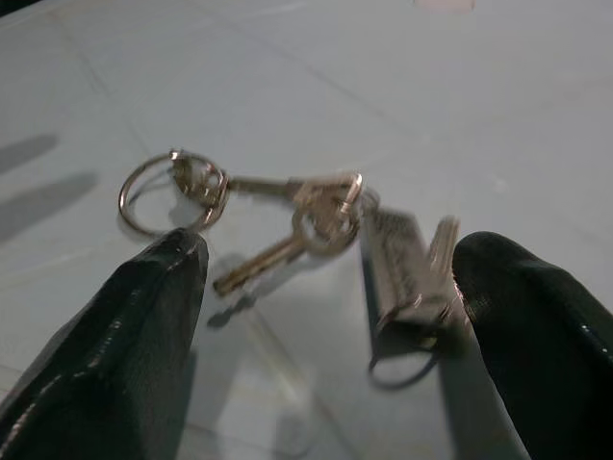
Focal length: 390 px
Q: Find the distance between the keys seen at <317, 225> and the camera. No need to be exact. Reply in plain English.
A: It's about 13 centimetres away.
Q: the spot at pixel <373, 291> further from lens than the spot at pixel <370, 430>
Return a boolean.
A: true
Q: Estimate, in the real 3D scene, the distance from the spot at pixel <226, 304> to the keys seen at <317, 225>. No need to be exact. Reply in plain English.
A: I'd say 4 centimetres.
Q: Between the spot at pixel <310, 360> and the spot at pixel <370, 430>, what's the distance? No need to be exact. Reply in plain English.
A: About 2 centimetres apart.
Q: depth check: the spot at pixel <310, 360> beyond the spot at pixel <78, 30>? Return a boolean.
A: false
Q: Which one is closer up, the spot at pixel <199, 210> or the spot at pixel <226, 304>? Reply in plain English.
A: It's the spot at pixel <226, 304>.
